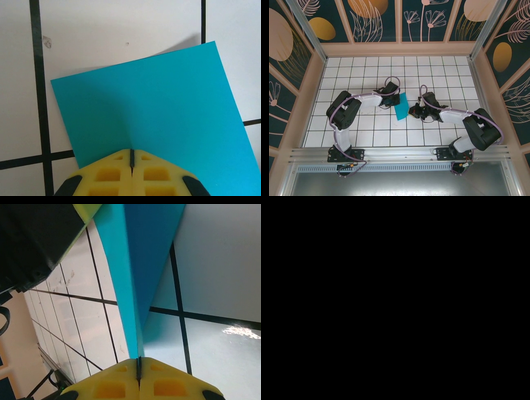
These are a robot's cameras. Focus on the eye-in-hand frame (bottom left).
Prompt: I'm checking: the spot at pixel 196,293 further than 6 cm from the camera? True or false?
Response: True

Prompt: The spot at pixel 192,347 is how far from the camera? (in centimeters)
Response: 12.6 cm or so.

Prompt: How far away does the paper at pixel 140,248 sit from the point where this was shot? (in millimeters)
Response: 114 mm from the camera.

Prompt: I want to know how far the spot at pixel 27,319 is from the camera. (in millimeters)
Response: The camera is 651 mm from the spot at pixel 27,319.

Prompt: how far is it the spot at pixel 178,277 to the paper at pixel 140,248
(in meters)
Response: My estimate is 0.028 m.

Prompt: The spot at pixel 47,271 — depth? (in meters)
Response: Roughly 0.128 m from the viewpoint.

